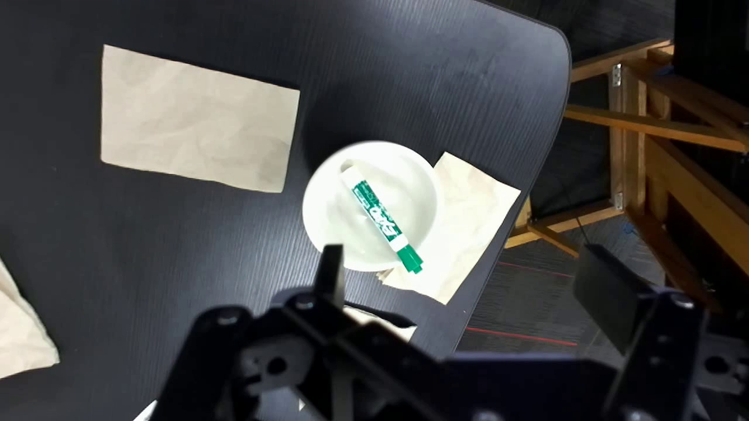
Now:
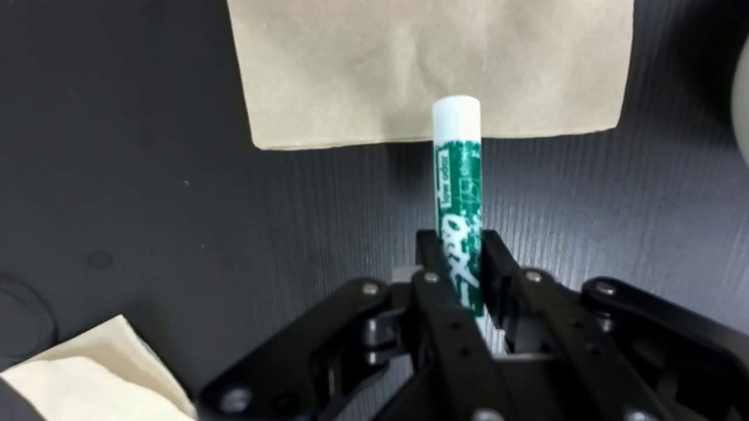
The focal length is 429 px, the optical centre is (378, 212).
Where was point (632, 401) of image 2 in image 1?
on the gripper
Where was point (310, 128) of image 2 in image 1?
[135, 160]
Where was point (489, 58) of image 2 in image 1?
[228, 151]
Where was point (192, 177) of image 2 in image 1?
[60, 167]
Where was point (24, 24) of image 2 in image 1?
out of view
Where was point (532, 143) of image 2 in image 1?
[245, 191]
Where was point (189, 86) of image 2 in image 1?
[71, 124]
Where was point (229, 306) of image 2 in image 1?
[65, 241]
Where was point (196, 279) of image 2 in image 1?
[47, 222]
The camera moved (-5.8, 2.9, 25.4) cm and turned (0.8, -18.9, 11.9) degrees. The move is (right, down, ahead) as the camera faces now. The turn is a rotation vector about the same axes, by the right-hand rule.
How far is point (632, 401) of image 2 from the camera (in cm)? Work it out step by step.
Same point in image 1: it moves with the camera, so can't triangulate
Depth by eye ≈ 7.3 cm
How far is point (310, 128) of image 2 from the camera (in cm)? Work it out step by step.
Same point in image 1: (135, 160)
Lens distortion: small
Corrected for the turn = (135, 160) rotated by (-0.8, 18.9, -11.9) degrees = (293, 203)
Parallax in y = 203 − 128 = 75 px
Pixels from centre = 203 − 212 = -9 px
Depth = (focal length × move down − pixels from centre × move ahead) ÷ parallax = (429 × 2.9 − (-9) × 25.4) ÷ 75 = (1244.1 − (-228.6)) ÷ 75 = 1472.7 ÷ 75 = 19.6 cm
